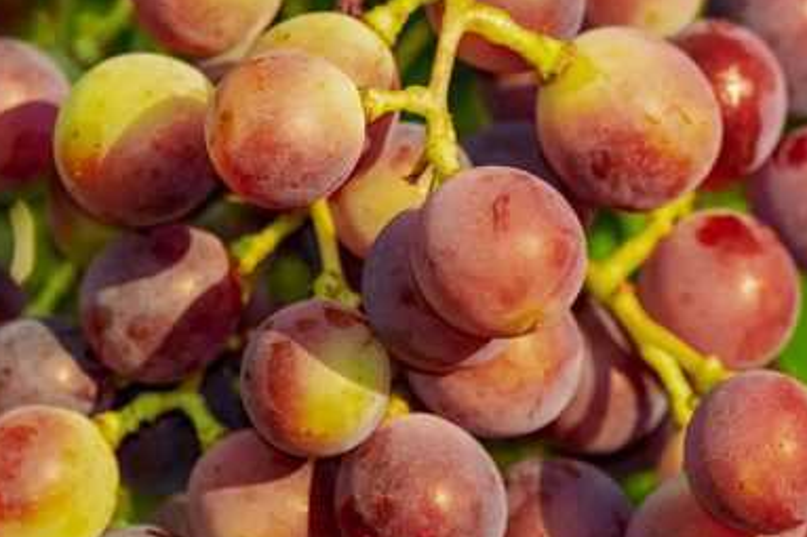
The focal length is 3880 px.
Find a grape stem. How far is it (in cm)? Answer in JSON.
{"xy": [159, 409], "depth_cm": 35.7}
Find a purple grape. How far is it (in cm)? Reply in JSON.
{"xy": [420, 506], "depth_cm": 33.5}
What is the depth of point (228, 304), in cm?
35.2
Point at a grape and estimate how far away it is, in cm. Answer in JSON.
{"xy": [631, 121], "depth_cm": 34.2}
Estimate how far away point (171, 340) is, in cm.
35.0
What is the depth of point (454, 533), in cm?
33.6
